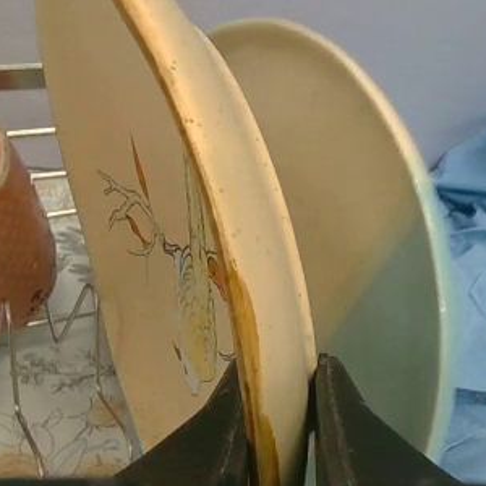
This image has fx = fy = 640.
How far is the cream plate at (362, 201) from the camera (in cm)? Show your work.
Physical size ≈ 13.3 cm
Opposite edges: (290, 23), (439, 448)
Size in the image = sqrt((439 - 290)^2 + (448 - 23)^2) = 450 px
Distance from the camera = focal length * physical size / size in the image = 640 * 13.3 / 450 = 18.9 cm
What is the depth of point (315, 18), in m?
0.34
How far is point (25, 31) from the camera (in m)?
0.32
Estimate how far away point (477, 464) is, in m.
0.30
